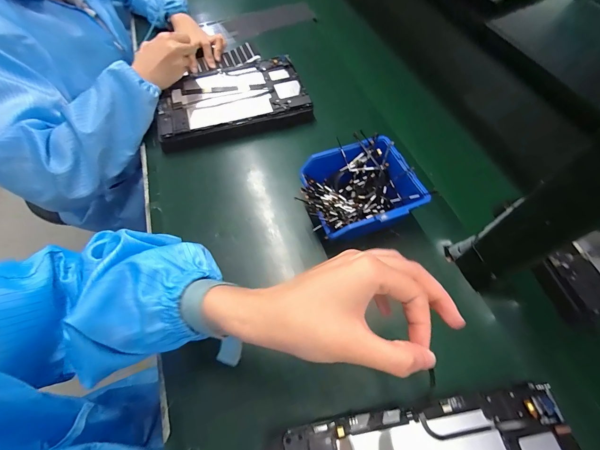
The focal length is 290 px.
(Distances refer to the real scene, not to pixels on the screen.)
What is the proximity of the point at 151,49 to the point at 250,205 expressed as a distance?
295mm

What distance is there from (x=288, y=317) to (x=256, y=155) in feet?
1.076

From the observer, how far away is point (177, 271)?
225mm

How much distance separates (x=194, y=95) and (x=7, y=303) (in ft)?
1.266

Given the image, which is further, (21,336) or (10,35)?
(10,35)

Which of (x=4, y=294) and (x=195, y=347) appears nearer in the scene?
(x=4, y=294)

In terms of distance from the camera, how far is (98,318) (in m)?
0.203

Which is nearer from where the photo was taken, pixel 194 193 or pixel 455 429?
pixel 455 429

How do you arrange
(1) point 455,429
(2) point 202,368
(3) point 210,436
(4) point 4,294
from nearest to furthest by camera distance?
(4) point 4,294 < (1) point 455,429 < (3) point 210,436 < (2) point 202,368

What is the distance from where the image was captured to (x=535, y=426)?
25.2 centimetres

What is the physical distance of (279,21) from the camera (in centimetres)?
64.5

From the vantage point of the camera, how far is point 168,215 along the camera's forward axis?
0.398 m

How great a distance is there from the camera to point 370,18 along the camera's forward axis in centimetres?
123.3

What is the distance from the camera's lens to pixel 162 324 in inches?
8.29

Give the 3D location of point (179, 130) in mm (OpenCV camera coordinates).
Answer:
(-185, -146, 442)

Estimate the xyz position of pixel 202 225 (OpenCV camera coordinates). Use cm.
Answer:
(-12.9, 0.1, 38.6)

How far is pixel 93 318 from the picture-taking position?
0.660ft

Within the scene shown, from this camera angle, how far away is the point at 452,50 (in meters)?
1.064

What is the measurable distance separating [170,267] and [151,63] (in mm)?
386

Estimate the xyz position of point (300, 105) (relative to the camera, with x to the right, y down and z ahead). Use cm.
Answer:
(0.0, -19.3, 46.6)

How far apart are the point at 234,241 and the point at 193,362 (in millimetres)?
143

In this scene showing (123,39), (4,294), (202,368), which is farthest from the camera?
(123,39)

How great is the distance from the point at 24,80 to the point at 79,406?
446 millimetres
